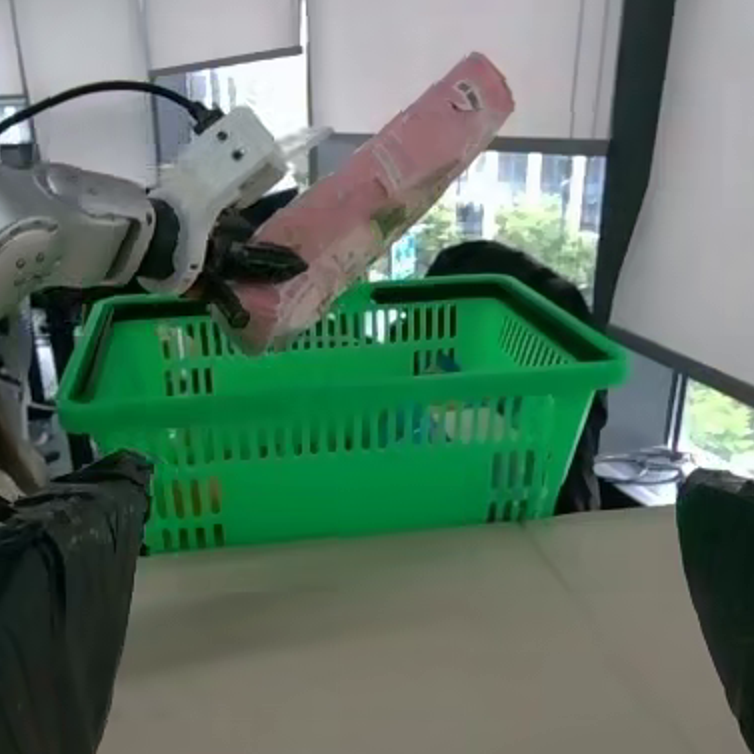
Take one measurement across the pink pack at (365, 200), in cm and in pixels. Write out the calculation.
Real size ~ 6.4 cm
Endpoints: (336, 170), (399, 235)
Apparent size = sqrt((399 - 336)**2 + (235 - 170)**2) = 91 px
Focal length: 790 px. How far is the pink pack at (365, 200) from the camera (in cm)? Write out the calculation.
Depth = focal length * real size / apparent size = 790 * 6.4 / 91 = 55.6 cm
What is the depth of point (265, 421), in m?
0.511
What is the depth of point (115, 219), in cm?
39.7
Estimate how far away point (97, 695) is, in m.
0.082
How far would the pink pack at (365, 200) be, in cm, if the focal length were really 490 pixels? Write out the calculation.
Depth = focal length * real size / apparent size = 490 * 6.4 / 91 = 34.5 cm
